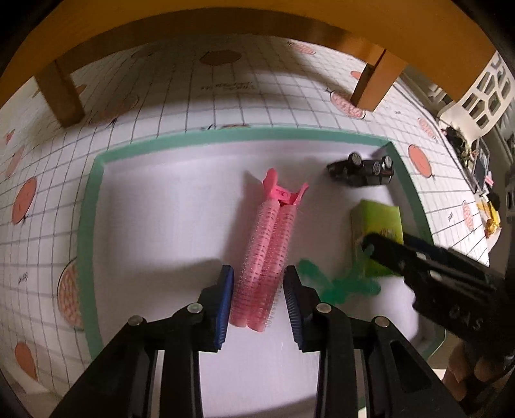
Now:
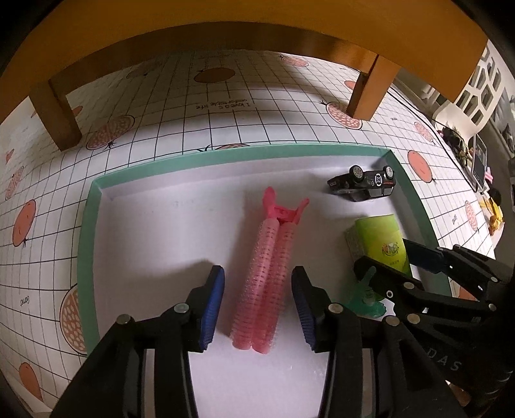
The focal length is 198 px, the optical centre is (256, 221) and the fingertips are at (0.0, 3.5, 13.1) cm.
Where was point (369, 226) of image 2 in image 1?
[368, 213]
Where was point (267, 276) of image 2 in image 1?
[266, 255]
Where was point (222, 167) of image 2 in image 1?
[224, 146]
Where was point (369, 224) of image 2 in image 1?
[367, 212]
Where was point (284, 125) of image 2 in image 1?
[287, 109]
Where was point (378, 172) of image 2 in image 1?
[377, 161]
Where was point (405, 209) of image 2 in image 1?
[401, 200]
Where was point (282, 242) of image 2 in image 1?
[281, 224]
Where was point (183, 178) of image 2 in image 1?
[185, 155]
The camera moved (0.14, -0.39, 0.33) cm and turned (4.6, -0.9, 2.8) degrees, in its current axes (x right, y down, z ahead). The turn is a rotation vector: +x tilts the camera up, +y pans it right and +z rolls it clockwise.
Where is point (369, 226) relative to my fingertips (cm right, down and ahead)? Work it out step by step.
Same point in image 1: (368, 213)
Lens distortion: too large to triangulate
Estimated depth ≈ 13.5 cm
Right of the camera ≈ 8.7 cm
Down from the camera ≈ 0.4 cm
Offset = (right, down, depth) − fingertips = (8.7, 0.4, 13.5) − (0.0, 3.5, 13.1) = (8.7, -3.1, 0.4) cm
Between the fingers? no
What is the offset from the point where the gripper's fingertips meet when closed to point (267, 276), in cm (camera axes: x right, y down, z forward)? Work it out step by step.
Same point in image 1: (266, 255)
Lens distortion: small
With the camera's turn undone = (266, 255) rotated by (-4.6, 0.9, -2.8) degrees = (271, 271)
Disparity in y = 271 − 276 = -5 px, too small to triangulate
Estimated depth ≈ 12.0 cm
Right of the camera = (x − centre x) × depth ÷ focal length = (267 − 256) × 12.0 ÷ 198 = 0.7 cm
Down from the camera = (y − centre y) × depth ÷ focal length = (276 − 221) × 12.0 ÷ 198 = 3.3 cm
Offset = (right, down, depth) − fingertips = (0.7, 3.3, 12.0) − (0.0, 3.5, 13.1) = (0.7, -0.2, -1.1) cm
Between the fingers? yes
